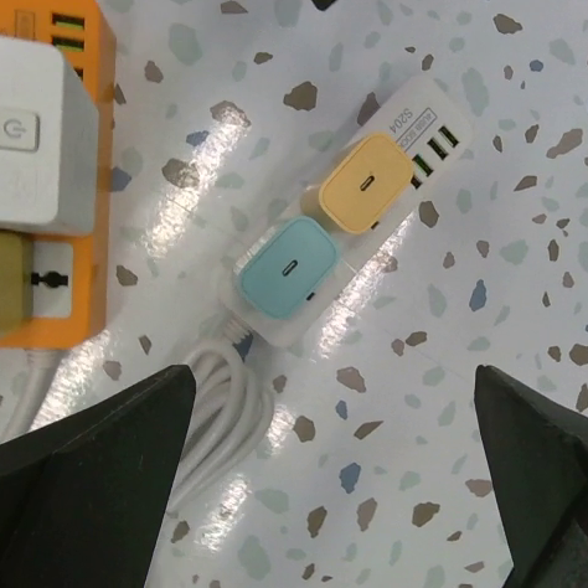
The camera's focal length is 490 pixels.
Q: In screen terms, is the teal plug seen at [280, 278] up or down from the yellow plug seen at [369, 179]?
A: Down.
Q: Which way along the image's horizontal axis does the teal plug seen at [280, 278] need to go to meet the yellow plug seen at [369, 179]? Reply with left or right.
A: Right.
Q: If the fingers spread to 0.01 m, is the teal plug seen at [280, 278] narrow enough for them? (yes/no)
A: No.
